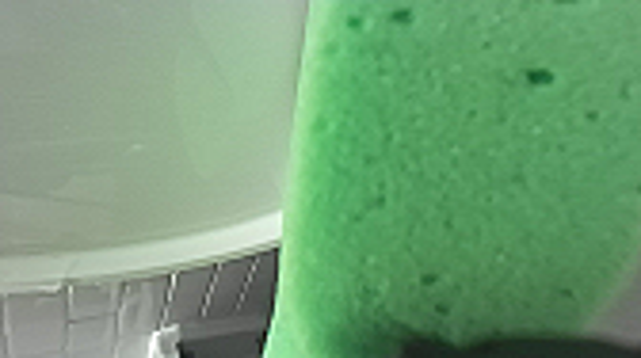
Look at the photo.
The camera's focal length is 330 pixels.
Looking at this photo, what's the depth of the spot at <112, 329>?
0.67 metres from the camera.
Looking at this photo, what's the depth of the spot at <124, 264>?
0.20 metres from the camera.
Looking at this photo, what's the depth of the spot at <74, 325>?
0.63 metres from the camera.
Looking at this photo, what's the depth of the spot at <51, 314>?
0.60 metres from the camera.
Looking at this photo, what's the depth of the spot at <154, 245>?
0.21 metres from the camera.
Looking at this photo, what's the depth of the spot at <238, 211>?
0.22 metres from the camera.
